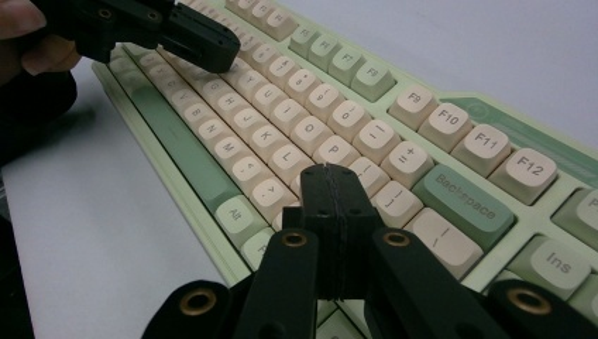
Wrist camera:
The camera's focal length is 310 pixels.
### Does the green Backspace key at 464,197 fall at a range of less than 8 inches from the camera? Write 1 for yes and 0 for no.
1

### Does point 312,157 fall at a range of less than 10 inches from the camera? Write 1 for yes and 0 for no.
1

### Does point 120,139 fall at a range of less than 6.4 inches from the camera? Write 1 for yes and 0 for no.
0

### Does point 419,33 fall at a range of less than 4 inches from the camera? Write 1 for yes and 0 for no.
0

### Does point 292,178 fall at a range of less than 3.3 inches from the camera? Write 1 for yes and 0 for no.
0

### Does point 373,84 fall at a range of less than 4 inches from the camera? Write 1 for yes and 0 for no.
0

